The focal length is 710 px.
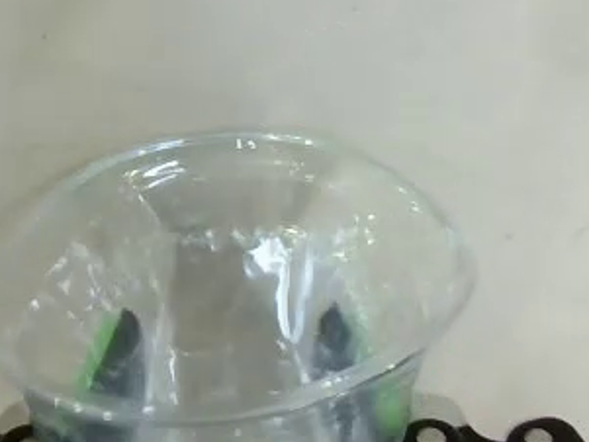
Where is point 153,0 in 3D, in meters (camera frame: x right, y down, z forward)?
(-0.031, -0.049, 0.151)

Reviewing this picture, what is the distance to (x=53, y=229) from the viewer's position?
6.17 inches

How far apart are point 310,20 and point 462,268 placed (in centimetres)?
7.5

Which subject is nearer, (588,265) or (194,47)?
(194,47)

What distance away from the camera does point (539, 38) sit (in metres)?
0.171

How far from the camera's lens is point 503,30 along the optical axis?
6.65 inches

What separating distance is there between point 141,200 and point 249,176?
25 millimetres

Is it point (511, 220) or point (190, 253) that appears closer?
point (190, 253)

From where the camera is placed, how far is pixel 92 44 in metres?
0.151

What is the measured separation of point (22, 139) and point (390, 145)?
0.286 feet

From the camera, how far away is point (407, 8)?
0.163 meters

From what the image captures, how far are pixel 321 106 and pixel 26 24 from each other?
0.232 feet

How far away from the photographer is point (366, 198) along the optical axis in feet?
0.557

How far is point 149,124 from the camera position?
0.158 meters

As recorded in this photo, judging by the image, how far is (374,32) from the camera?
0.534ft

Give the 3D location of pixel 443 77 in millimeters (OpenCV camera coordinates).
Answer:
(37, -34, 169)

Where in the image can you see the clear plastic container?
(229,331)
